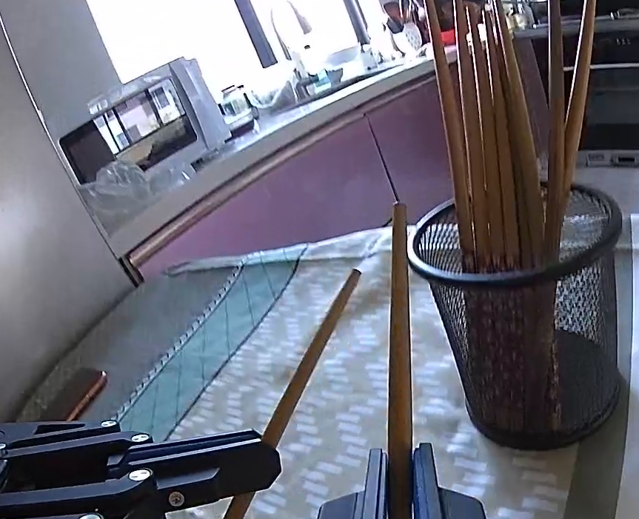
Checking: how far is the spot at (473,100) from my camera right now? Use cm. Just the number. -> 20.5
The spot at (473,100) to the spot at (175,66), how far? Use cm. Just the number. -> 89.7
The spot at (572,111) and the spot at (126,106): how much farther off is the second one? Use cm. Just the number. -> 70.5
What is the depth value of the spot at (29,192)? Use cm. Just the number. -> 52.7
